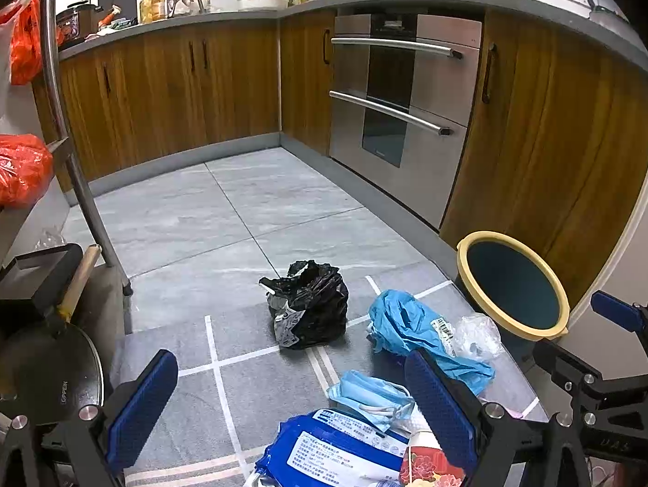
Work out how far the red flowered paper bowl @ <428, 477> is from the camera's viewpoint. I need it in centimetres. ~16.4 cm
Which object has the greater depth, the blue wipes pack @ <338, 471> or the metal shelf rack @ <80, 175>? The metal shelf rack
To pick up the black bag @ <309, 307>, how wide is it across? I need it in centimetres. ~9.2 cm
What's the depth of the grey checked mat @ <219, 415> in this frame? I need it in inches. ~10.8 in
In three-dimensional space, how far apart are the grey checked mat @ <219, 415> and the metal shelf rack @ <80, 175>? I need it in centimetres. ~54.7 cm
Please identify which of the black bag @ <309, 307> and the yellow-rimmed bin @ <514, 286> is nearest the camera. The black bag
